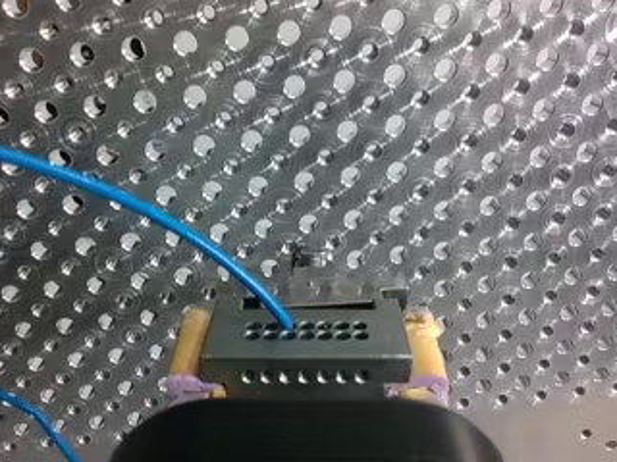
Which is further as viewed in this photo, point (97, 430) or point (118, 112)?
point (97, 430)

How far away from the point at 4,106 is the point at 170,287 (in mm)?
102

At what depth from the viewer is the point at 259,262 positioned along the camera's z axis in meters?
0.27

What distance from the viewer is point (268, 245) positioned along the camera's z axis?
0.862ft

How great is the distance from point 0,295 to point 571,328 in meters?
0.27

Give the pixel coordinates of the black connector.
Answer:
(305, 345)

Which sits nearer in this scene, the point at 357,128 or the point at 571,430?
the point at 357,128

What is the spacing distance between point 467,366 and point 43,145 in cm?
22.5

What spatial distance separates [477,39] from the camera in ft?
0.76

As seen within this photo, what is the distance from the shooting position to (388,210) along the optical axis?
0.851 feet

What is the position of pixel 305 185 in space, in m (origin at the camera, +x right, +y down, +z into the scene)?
(-0.001, -0.020, 0.253)

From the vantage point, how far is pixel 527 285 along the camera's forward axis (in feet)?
0.92

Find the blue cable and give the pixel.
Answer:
(132, 206)

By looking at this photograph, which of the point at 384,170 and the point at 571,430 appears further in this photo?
the point at 571,430

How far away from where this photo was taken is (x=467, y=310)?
0.931 feet

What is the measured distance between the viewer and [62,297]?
26.8 centimetres

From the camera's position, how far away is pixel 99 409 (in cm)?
29.3

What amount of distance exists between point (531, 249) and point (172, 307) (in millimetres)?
170

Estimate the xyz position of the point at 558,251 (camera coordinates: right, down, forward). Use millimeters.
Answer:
(116, 9, 271)
